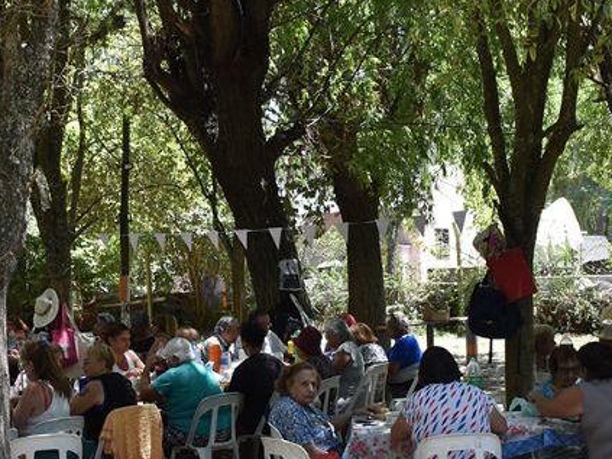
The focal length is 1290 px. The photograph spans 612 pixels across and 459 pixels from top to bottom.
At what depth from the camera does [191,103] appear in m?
13.4

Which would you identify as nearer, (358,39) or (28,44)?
(28,44)

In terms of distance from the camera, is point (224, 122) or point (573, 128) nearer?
point (573, 128)

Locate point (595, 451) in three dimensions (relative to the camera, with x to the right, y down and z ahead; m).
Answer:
(1.65, 1.27, 7.44)

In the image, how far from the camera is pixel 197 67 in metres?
13.3

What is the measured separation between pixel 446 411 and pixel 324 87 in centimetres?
847

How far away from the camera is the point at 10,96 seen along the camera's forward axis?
626 centimetres

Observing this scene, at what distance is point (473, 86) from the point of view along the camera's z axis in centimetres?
1544

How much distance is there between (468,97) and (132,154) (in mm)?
14628

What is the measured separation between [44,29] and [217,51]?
6.55 m

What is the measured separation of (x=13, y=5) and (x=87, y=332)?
1458 cm

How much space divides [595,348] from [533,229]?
2833mm

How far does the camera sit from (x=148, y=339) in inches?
546

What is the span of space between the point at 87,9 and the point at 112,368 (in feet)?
31.2

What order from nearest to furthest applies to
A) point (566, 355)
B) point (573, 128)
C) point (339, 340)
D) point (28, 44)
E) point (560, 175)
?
point (28, 44) → point (566, 355) → point (573, 128) → point (339, 340) → point (560, 175)

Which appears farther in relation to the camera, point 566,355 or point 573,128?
point 573,128

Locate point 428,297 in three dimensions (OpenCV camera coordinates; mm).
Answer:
(2856, 1585, 30248)

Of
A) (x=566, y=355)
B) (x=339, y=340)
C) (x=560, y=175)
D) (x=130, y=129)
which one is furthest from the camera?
(x=560, y=175)

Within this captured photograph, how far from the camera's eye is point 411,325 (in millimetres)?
29400

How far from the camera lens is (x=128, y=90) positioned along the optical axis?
23.1 metres

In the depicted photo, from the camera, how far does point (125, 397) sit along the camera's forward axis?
9284 mm

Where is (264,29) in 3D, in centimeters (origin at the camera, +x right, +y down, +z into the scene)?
(-42, -199, 1300)

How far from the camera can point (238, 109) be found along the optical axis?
1299 centimetres
